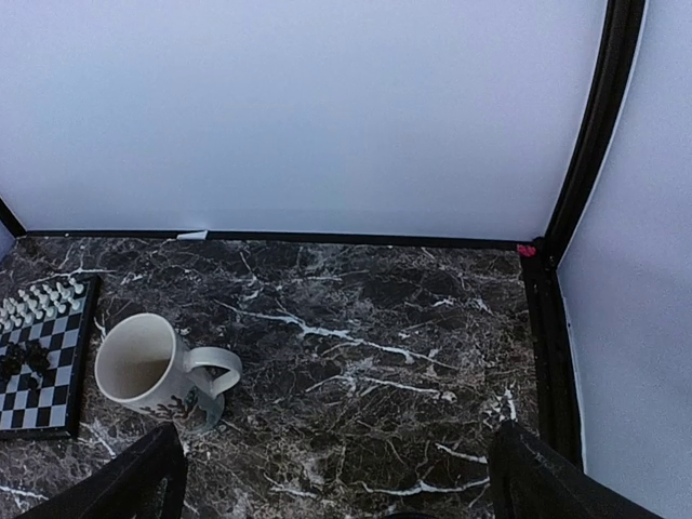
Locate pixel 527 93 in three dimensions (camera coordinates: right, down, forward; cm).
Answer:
(21.6, -18.8, 35.2)

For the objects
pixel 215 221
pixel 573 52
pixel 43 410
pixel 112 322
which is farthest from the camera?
pixel 215 221

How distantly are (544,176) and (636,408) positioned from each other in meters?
0.308

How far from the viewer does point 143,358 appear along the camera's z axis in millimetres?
342

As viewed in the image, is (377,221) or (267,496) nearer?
(267,496)

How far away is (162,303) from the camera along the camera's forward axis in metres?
0.508

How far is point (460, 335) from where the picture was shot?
41.8 centimetres

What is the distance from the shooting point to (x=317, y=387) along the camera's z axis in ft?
1.318

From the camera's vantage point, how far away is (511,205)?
1.571 feet

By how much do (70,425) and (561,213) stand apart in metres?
0.731

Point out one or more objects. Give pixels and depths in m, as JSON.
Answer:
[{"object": "cream mug", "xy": [141, 362], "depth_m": 0.340}]

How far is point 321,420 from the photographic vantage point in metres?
0.376

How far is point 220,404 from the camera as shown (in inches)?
15.05

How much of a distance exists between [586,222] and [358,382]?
1.185 ft

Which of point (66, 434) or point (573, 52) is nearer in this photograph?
point (573, 52)

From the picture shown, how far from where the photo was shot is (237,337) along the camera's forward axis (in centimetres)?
45.6

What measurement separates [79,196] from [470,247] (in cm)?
71.4

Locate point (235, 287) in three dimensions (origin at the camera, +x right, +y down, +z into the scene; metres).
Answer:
(-0.143, 0.038, 0.511)
